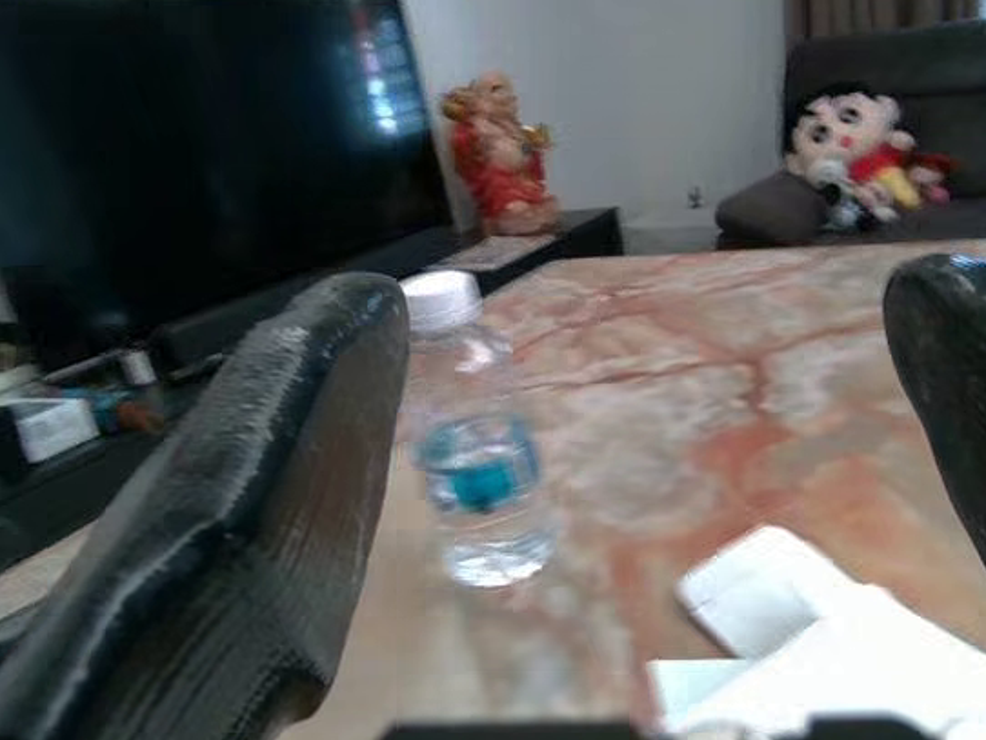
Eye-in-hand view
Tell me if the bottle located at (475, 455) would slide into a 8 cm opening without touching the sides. Yes.
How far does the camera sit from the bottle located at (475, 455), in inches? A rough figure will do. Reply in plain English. The bottle located at (475, 455) appears at a camera distance of 11 in.
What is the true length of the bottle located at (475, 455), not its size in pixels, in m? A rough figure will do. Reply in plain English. A ruler laid along the bottle located at (475, 455) would read about 0.14 m.
